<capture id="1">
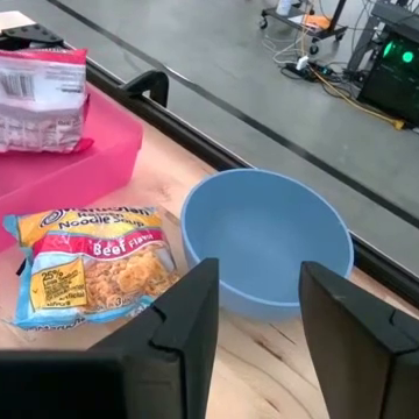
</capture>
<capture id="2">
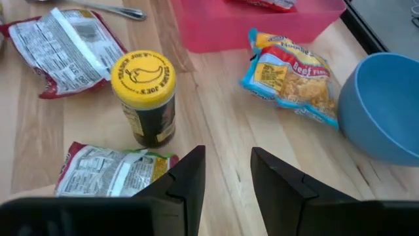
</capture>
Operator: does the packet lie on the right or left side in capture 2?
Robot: Right
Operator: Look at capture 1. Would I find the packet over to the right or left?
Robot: Left
